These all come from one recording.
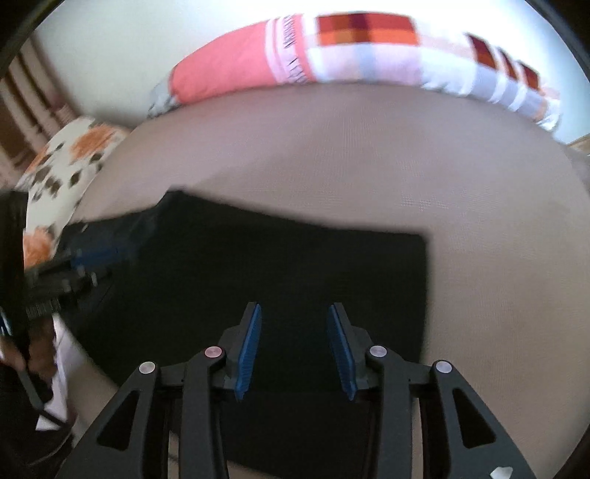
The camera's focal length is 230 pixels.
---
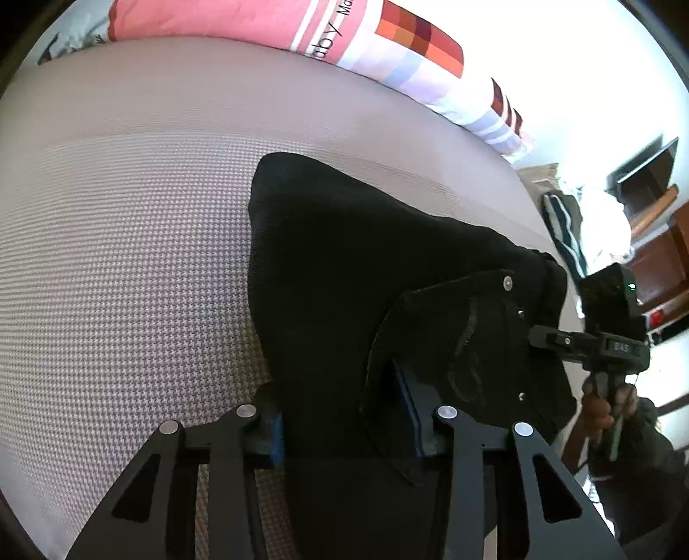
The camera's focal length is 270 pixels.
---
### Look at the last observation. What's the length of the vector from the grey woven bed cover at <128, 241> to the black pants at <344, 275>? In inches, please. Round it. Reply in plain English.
A straight line from the grey woven bed cover at <128, 241> to the black pants at <344, 275> would be 5 inches long.

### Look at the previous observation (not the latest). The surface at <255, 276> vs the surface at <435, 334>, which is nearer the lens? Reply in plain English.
From the camera's viewpoint, the closer of the surface at <255, 276> and the surface at <435, 334> is the surface at <435, 334>.

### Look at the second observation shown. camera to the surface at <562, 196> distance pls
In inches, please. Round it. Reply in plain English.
The camera is separated from the surface at <562, 196> by 26 inches.

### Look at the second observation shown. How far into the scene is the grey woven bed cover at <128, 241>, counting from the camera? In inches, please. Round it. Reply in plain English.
The grey woven bed cover at <128, 241> appears at a camera distance of 4 inches.

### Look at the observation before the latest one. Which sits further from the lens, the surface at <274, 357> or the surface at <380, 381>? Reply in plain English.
Between the surface at <380, 381> and the surface at <274, 357>, the more distant from the lens is the surface at <274, 357>.

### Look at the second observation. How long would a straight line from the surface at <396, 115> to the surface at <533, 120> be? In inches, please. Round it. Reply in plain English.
From the surface at <396, 115> to the surface at <533, 120> it is 22 inches.

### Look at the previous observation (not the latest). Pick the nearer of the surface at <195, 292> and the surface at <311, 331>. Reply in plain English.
Between the surface at <195, 292> and the surface at <311, 331>, the one closer to the camera is the surface at <311, 331>.

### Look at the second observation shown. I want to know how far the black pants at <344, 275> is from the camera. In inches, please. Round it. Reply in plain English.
The depth of the black pants at <344, 275> is 5 inches.

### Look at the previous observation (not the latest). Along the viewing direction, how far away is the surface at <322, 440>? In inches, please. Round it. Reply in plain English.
The depth of the surface at <322, 440> is 4 inches.

